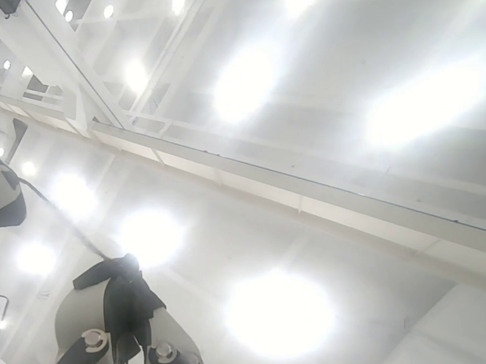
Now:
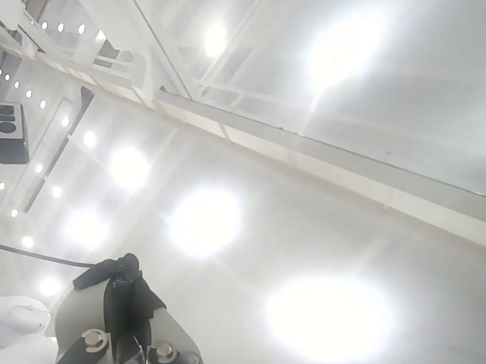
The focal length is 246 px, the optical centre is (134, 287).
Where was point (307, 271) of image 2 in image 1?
[249, 273]
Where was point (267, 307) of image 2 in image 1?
[221, 310]
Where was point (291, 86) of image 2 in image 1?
[208, 115]
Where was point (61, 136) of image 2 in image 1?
out of view
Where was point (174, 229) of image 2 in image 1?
[126, 248]
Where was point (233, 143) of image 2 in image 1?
[167, 165]
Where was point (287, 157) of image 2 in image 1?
[215, 176]
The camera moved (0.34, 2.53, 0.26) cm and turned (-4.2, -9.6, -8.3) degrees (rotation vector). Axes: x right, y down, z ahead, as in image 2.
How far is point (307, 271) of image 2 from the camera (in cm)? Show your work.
Match in image 1: (249, 273)
Lens distortion: small
Corrected for the turn = (249, 273) rotated by (4.2, 9.6, 8.3) degrees = (307, 274)
Shift in y = 274 − 271 = 3 px, too small to triangulate
Depth ≈ 218.3 cm
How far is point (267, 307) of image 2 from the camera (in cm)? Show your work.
Match in image 1: (221, 310)
Lens distortion: small
Corrected for the turn = (221, 310) rotated by (4.2, 9.6, 8.3) degrees = (267, 309)
Shift in y = 309 − 307 = 2 px, too small to triangulate
Depth ≈ 230.2 cm
